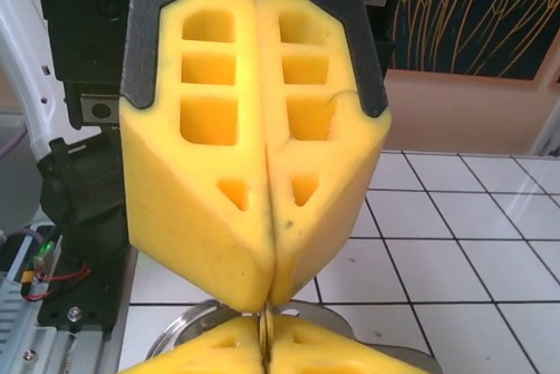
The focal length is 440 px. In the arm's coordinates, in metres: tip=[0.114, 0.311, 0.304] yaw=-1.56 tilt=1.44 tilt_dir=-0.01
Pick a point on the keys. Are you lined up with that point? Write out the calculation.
Keys: at (263, 331)
Going straight down, the gripper lands at: (264, 341)
Error right in the picture ≈ -0.002 m
Error up in the picture ≈ -0.006 m, ignoring height (the point only appears above the landing spot because of the viewpoint)
Picture right, in the arm's axes = (cos(yaw), sin(yaw)) = (cos(-1.56), sin(-1.56)) = (0.011, -1.000)
Picture up, in the arm's axes = (-sin(yaw), cos(yaw)) = (1.000, 0.011)
Move = error right × picture right + error up × picture up = -0.002 × (0.011, -1.000) + (-0.006) × (1.000, 0.011) = (-0.006, 0.002) m
Goal = tip + move = (0.114, 0.311) + (-0.006, 0.002) = (0.108, 0.313) m
Length of the move = √((-0.006)² + 0.002²) = 0.006 m
Lined up (within 0.02 m)? 0.006 < 0.02, so yes
